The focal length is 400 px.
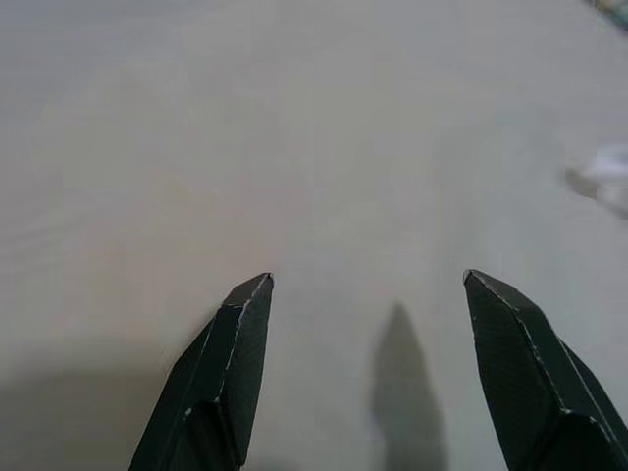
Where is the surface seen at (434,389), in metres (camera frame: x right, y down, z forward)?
(0.034, 0.045, 0.117)

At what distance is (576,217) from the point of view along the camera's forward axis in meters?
0.183

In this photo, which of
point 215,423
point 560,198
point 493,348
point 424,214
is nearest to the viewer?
point 215,423

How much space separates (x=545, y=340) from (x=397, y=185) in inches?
4.21

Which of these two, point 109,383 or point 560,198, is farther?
point 560,198

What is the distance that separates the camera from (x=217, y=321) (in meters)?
0.080

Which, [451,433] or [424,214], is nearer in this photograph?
[451,433]

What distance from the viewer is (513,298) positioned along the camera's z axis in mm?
85

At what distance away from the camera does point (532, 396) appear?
0.232 feet

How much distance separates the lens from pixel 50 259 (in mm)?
122

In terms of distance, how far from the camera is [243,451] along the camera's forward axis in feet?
0.251

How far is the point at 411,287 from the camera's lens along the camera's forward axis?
0.138 meters

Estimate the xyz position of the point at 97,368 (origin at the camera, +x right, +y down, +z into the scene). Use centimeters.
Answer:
(-5.7, 3.4, 10.2)

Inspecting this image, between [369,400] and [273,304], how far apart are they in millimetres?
39

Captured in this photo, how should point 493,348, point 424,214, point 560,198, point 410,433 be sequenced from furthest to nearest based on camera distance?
point 560,198 > point 424,214 > point 410,433 > point 493,348

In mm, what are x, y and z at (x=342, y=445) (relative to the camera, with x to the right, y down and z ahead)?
(6, 55, 104)

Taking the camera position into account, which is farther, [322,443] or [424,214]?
[424,214]

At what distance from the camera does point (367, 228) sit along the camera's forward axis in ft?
0.501

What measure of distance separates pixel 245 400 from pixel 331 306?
5.2cm

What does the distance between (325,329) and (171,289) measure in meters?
0.049

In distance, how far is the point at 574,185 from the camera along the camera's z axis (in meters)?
0.200
